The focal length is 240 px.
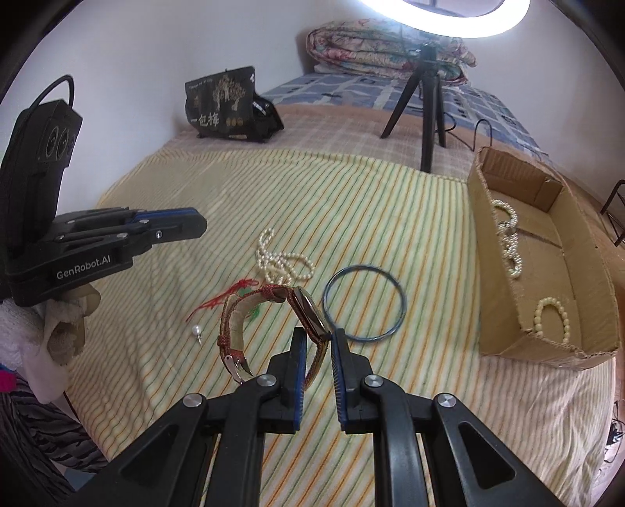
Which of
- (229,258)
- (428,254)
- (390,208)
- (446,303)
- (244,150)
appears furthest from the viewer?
(244,150)

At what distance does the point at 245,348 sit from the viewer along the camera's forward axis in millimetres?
182

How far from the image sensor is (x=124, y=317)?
0.206 metres

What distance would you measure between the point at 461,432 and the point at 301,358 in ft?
0.222

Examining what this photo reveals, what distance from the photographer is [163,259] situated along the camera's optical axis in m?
0.243

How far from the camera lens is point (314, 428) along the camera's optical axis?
0.144m

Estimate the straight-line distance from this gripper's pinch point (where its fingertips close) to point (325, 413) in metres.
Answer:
0.068

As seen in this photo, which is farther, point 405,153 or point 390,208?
point 405,153

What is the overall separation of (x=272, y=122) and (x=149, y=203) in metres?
0.260

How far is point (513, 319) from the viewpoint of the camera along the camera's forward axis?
112 mm

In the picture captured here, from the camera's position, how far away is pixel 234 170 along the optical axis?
1.077 ft

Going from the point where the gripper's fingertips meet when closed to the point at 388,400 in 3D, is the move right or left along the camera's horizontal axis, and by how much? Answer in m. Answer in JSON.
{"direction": "right", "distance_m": 0.023}

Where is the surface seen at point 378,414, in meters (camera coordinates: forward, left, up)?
(0.065, -0.020, -0.046)

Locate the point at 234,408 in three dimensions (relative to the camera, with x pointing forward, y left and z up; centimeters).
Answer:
(6.3, 2.5, -4.2)

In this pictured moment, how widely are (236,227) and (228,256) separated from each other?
41mm

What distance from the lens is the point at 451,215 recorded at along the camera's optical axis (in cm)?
24.2

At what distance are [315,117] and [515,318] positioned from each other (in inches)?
19.35

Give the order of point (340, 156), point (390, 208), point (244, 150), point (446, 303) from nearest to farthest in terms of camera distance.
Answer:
point (446, 303)
point (390, 208)
point (340, 156)
point (244, 150)

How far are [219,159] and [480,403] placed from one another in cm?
47.1

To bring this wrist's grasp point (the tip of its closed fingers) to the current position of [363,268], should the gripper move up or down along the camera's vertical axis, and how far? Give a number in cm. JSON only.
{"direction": "up", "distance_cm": 3.9}

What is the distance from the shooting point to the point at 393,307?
0.190 metres

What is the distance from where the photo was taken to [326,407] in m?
0.152

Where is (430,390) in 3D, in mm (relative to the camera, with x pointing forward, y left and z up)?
(148, -86, -89)

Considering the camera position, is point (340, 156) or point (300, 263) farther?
point (340, 156)

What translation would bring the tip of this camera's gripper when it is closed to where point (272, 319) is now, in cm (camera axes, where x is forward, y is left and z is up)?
(6.5, 3.6, -0.4)

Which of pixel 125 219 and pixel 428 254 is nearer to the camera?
pixel 125 219
